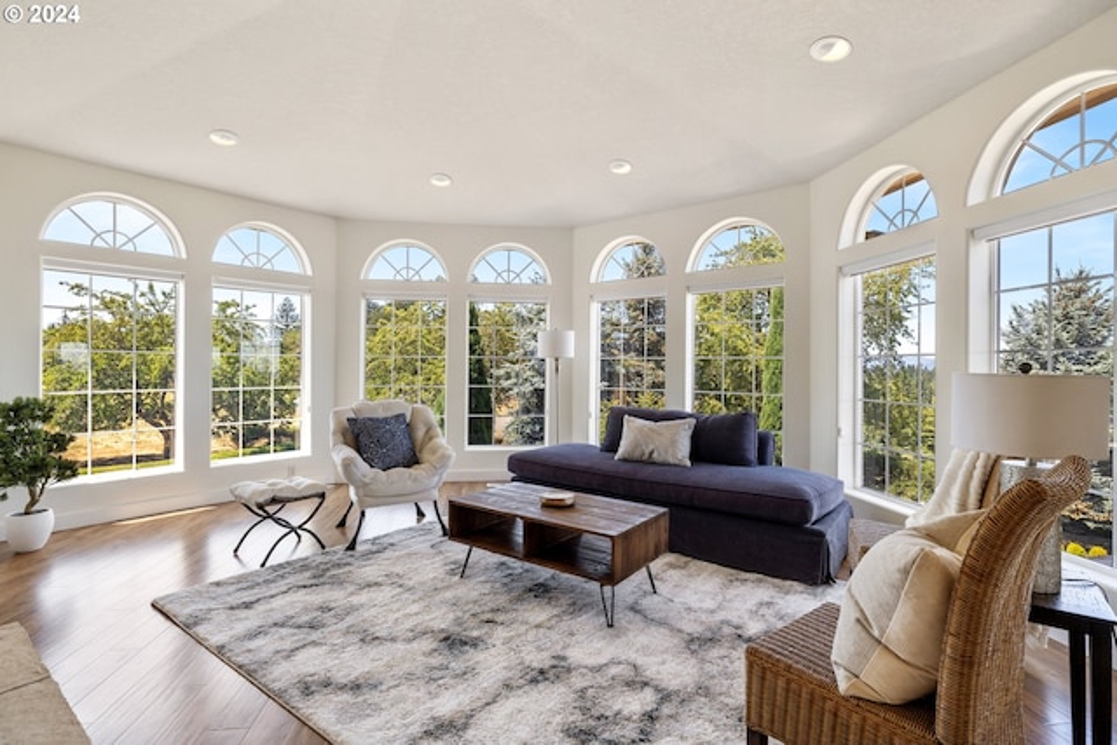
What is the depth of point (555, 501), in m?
3.045
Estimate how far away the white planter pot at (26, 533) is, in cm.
348.8
